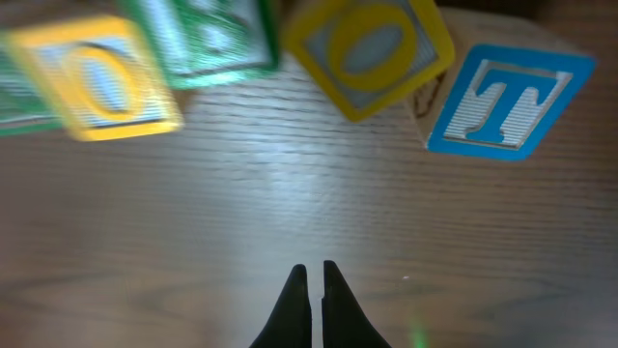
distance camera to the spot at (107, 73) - 7.4 cm
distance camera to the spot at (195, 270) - 18.6 cm
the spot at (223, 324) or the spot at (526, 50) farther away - the spot at (223, 324)
